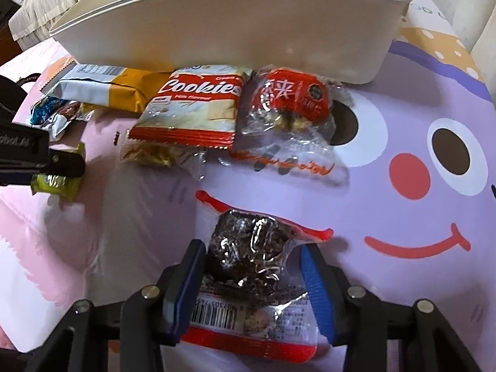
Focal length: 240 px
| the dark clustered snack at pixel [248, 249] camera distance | 11 cm. |
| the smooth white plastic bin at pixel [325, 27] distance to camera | 12 cm. |
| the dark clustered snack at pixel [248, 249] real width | 4 cm. |
